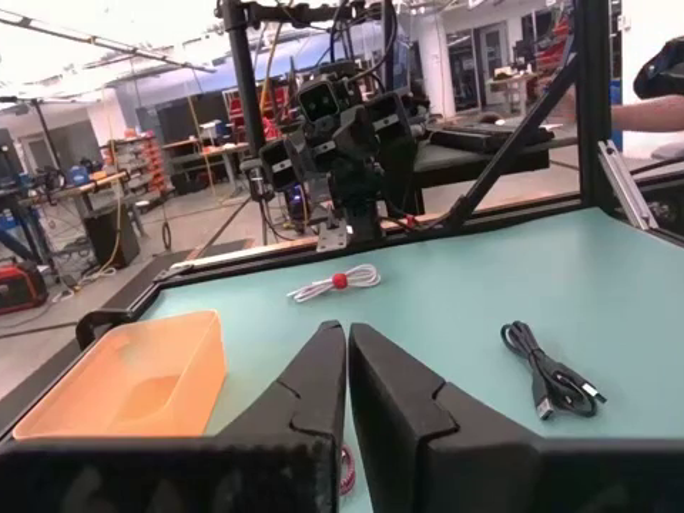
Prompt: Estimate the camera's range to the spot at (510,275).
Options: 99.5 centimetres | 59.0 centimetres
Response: 59.0 centimetres

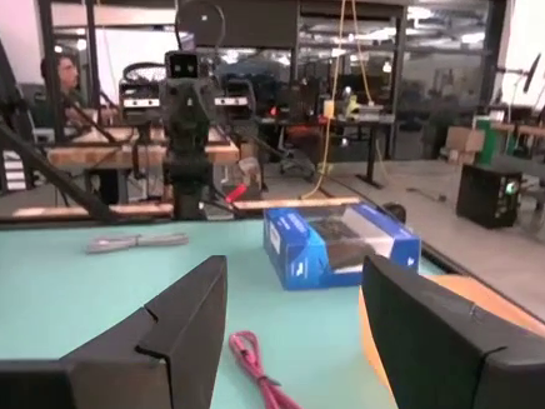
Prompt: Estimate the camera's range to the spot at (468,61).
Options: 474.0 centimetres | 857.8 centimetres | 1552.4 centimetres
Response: 474.0 centimetres

